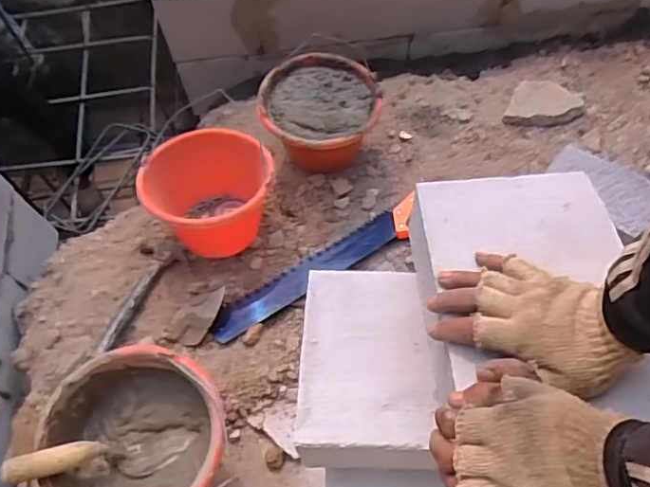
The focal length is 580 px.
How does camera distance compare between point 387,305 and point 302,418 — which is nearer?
point 302,418

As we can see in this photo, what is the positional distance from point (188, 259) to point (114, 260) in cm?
14.5

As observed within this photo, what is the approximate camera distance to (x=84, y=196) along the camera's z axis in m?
1.956

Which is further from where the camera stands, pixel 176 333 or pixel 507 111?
pixel 507 111

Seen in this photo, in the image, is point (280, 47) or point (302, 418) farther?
point (280, 47)

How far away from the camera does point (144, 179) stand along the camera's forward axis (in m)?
1.090

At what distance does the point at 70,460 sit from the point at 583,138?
115.5 cm

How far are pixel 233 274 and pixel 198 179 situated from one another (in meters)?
0.211

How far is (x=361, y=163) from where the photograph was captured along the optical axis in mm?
1250

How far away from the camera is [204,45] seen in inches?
53.93

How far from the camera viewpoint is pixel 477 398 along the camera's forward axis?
0.484 meters

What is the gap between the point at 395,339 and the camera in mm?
646

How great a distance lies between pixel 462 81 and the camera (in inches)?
54.15

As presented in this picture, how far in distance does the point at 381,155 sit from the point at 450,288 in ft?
2.368

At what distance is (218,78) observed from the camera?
1.461 metres

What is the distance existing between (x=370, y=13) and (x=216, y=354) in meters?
0.880

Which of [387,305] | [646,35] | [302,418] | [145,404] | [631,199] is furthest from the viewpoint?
[646,35]

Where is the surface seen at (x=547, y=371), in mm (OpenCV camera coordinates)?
(187, 107, 486)

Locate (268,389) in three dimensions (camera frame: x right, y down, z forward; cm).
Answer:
(-9.4, 24.4, 98.9)

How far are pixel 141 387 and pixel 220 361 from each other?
149 millimetres

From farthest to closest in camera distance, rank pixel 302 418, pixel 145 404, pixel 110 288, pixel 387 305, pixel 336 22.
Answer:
pixel 336 22
pixel 110 288
pixel 145 404
pixel 387 305
pixel 302 418

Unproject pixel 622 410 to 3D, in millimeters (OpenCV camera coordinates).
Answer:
(257, 144, 501)

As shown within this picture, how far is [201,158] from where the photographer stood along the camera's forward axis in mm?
1147
